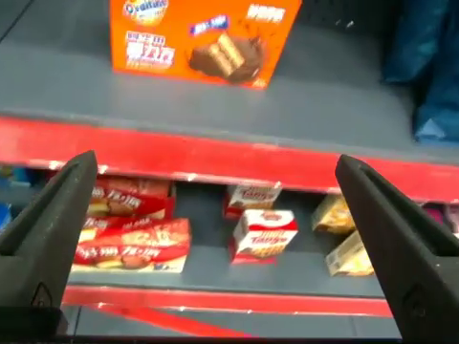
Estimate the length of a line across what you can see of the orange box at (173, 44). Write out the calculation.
Actual size ≈ 17.8 cm
Edges: (112, 44), (283, 44)
Size in the image = 283 - 112 = 171 px
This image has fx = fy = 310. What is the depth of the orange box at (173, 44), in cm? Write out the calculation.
Distance from the camera = focal length · actual size / size in the image = 310 · 17.8 / 171 = 32.3 cm
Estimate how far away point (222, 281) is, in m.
0.641
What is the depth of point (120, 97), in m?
0.317
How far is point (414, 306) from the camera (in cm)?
8.1
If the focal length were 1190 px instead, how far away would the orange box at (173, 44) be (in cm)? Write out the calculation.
Distance from the camera = focal length · actual size / size in the image = 1190 · 17.8 / 171 = 123.9 cm
